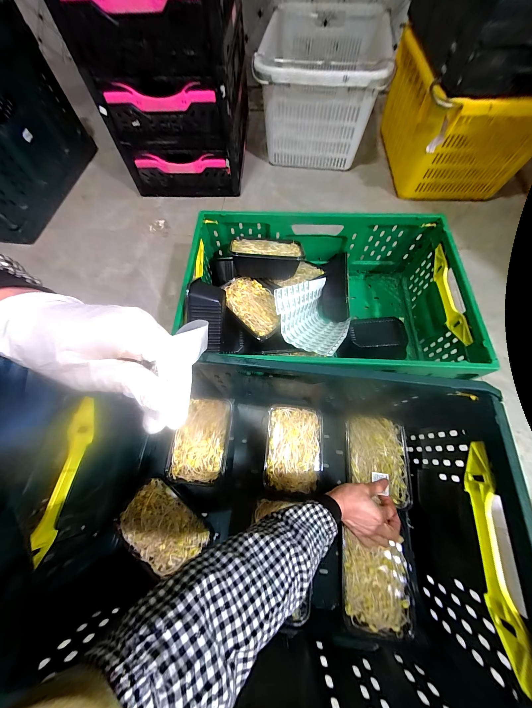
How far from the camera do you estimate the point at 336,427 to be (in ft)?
1.91

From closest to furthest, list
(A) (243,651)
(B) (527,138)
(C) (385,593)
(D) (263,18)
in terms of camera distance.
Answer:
(A) (243,651), (C) (385,593), (B) (527,138), (D) (263,18)

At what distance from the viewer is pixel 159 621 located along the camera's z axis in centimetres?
18.4

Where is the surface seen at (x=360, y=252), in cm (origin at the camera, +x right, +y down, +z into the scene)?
(27.7, -29.7, 69.2)

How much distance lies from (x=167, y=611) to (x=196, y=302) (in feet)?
1.37

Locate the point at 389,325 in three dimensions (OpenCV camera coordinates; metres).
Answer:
(0.326, -0.077, 0.626)

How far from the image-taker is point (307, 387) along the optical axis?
17.55 inches

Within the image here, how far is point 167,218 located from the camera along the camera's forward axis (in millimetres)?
935

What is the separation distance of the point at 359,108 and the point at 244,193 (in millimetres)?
463

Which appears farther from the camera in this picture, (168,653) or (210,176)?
(210,176)

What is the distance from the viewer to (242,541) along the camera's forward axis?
0.928ft

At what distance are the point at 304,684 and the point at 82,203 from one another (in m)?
1.54

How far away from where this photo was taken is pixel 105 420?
524 millimetres

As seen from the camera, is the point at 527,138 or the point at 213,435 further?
the point at 527,138

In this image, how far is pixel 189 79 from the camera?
2.164 ft

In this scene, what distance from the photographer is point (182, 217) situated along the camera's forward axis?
937mm

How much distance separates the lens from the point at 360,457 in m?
0.51

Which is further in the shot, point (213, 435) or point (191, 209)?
point (191, 209)

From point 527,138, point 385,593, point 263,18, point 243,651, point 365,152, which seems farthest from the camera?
point 263,18

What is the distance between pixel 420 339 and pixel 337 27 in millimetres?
1352

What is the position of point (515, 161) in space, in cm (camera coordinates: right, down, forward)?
(80.8, -62.6, 76.8)

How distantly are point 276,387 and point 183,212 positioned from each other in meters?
0.87

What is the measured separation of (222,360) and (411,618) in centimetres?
55.0
